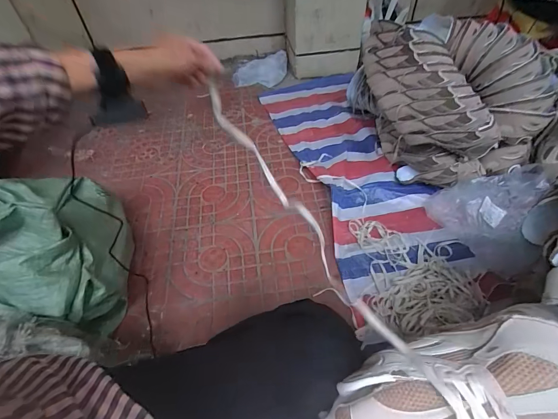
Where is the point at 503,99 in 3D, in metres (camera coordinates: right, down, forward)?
(0.600, -0.294, 0.849)

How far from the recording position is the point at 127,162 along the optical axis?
1.186 meters

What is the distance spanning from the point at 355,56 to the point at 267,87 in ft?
1.306

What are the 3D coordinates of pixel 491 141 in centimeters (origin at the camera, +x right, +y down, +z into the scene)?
(55.1, -17.8, 82.9)

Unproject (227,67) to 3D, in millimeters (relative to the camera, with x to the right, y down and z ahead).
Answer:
(-256, -700, 1569)

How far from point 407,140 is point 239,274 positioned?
0.596 m

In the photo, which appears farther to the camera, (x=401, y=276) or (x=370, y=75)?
(x=370, y=75)

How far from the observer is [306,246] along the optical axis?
920 millimetres

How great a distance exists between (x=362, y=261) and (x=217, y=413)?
1.933 feet

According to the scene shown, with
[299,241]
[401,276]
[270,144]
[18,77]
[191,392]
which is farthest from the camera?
[270,144]

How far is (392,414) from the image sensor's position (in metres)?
0.280

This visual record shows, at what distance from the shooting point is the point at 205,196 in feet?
3.495

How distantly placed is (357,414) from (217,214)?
809 millimetres

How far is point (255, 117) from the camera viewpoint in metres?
1.343

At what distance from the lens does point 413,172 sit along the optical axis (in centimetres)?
100.0

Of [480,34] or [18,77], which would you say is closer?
[18,77]

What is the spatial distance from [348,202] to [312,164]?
0.635 feet

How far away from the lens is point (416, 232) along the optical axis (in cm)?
92.4

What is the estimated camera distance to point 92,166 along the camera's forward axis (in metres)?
1.160

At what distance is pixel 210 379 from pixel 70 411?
0.146 metres

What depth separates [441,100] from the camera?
0.821m

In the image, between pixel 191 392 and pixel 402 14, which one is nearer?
pixel 191 392

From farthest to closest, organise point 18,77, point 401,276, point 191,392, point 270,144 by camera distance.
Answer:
1. point 270,144
2. point 401,276
3. point 191,392
4. point 18,77
